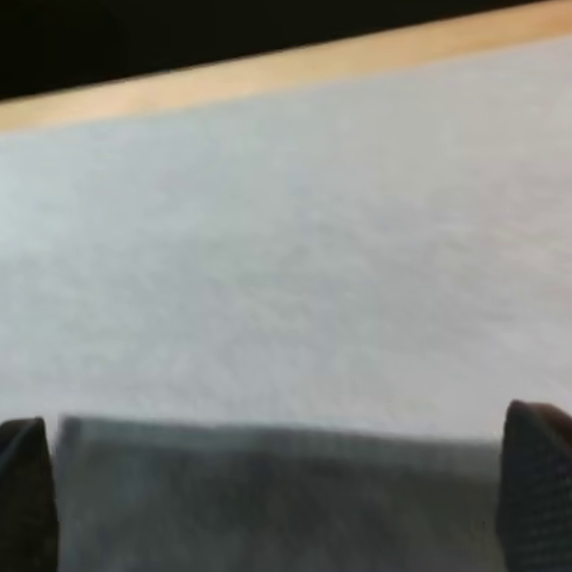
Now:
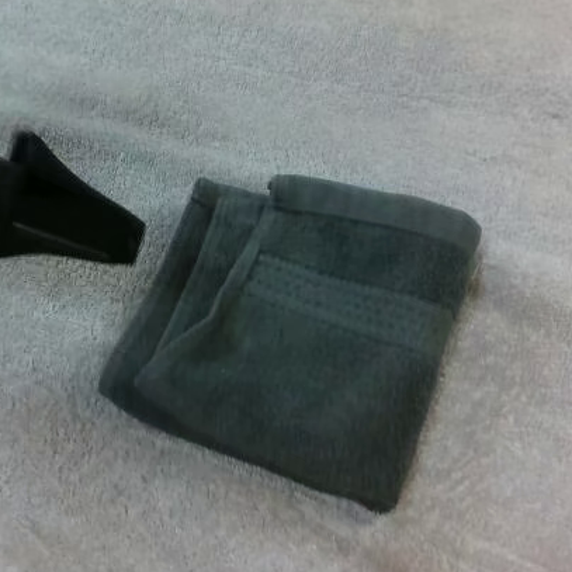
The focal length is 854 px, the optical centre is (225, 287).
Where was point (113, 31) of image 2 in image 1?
[160, 302]
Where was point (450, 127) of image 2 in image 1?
[523, 337]
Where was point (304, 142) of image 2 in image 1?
[363, 385]
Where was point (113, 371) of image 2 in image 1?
out of view
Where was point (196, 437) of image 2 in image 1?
out of view
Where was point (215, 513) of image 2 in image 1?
out of view
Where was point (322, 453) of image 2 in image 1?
out of view
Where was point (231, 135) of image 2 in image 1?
[286, 391]
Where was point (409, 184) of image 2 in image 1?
[489, 416]
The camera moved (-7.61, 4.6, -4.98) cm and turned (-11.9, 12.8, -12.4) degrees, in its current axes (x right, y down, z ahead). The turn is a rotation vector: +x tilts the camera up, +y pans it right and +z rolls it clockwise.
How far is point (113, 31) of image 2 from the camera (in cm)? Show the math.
In image 1: (160, 302)
Lens distortion: small
Corrected for the turn = (160, 302) rotated by (11.9, -12.8, 12.4) degrees = (-23, 83)
Shift in x = -23 - 113 = -136 px
Pixels from centre = -23 - 225 = -248 px
Depth = (focal length · move right - pixels from centre · move ahead) / shift = (854 · (-7.61) - (-248) · (-4.98)) / (-136) = (-6498.94 - 1235.04) / (-136) = -7733.98 / (-136) = 56.9 cm
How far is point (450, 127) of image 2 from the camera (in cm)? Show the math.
In image 1: (523, 337)
Lens distortion: small
Corrected for the turn = (523, 337) rotated by (11.9, -12.8, 12.4) degrees = (325, 201)
Shift in x = 325 - 450 = -125 px
Pixels from centre = 325 - 225 = 100 px
Depth = (focal length · move right - pixels from centre · move ahead) / shift = (854 · (-7.61) - 100 · (-4.98)) / (-125) = (-6498.94 - (-498)) / (-125) = -6000.94 / (-125) = 48.0 cm
